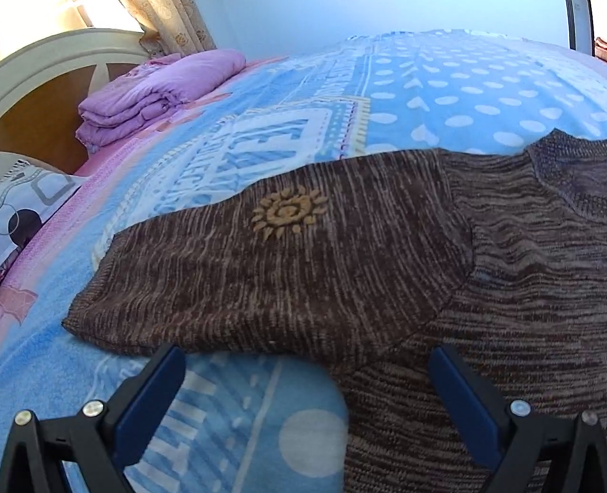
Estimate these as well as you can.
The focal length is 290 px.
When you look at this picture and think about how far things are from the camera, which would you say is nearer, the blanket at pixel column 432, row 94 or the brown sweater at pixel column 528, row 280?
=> The brown sweater.
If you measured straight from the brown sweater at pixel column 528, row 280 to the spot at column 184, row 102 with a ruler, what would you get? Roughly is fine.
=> 82 cm.
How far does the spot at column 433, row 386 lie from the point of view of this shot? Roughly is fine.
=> 9 cm.
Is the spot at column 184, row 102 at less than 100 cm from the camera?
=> Yes.
